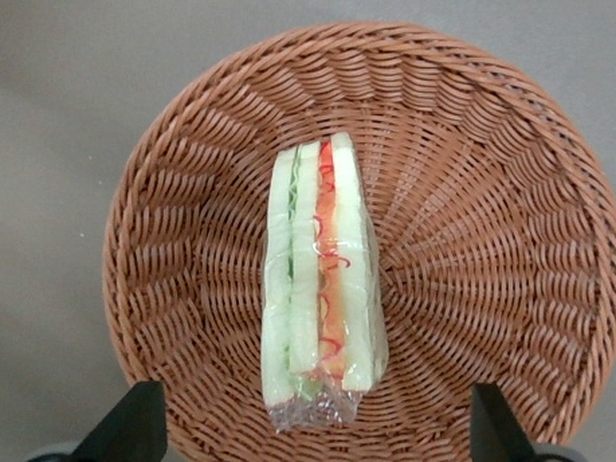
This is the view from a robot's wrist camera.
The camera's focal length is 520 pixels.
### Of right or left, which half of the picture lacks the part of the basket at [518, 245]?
left

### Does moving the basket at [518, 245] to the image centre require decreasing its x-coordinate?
yes

